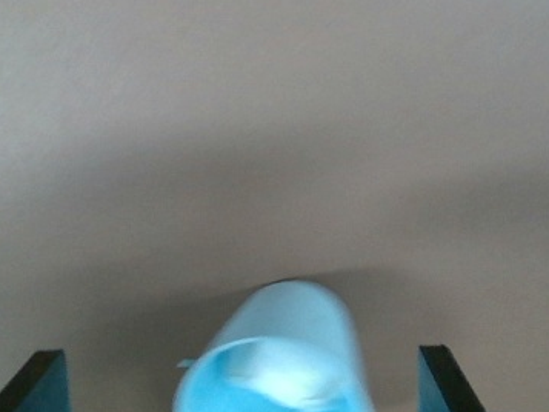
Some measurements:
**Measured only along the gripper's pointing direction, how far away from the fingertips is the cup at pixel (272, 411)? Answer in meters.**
0.094 m ahead.

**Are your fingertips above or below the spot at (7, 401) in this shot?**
The fingertips appear above the spot at (7, 401) in the shot.

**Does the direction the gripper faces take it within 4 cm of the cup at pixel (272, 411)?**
No

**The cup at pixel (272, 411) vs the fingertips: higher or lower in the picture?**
In the picture, the cup at pixel (272, 411) appears lower than the fingertips.

